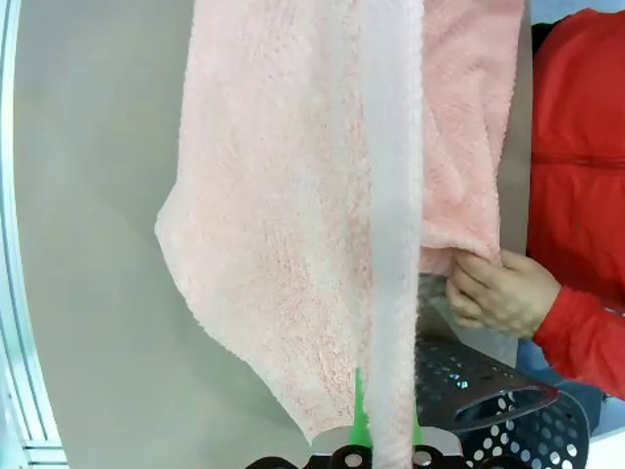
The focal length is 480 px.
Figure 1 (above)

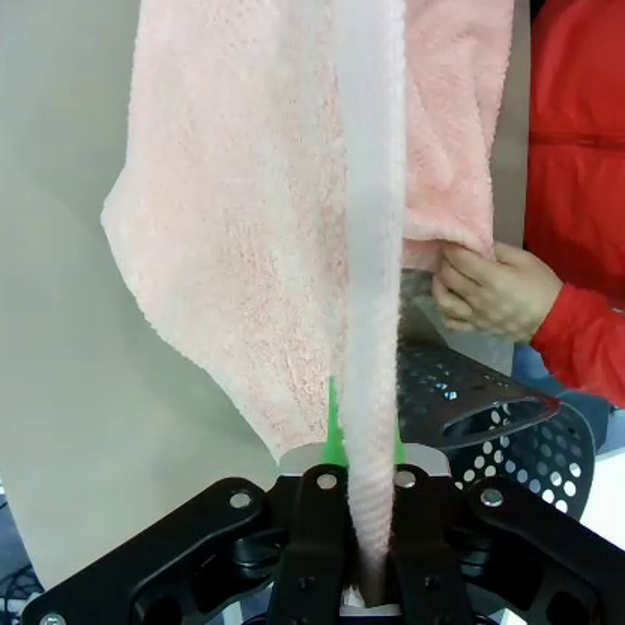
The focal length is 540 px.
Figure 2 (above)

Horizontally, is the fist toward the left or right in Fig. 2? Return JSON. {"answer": "right"}
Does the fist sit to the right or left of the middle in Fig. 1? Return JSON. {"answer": "right"}
